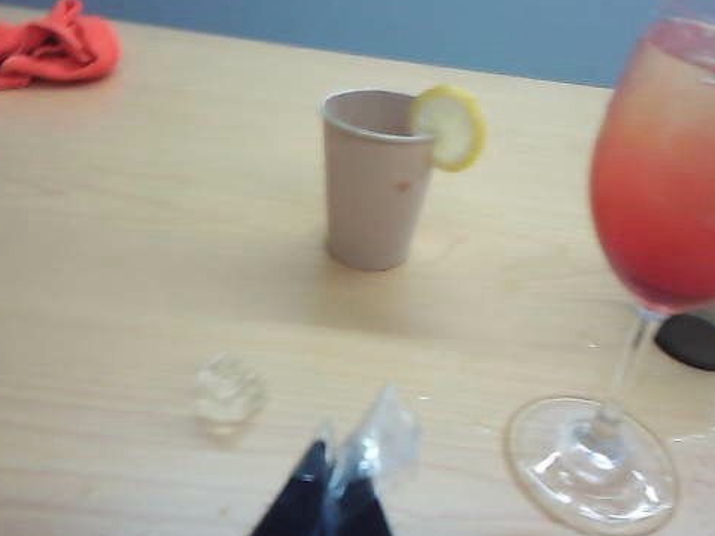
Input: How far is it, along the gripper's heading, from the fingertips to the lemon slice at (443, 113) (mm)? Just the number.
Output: 276
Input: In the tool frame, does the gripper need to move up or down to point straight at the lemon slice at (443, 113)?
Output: down
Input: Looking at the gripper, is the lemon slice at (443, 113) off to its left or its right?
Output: right
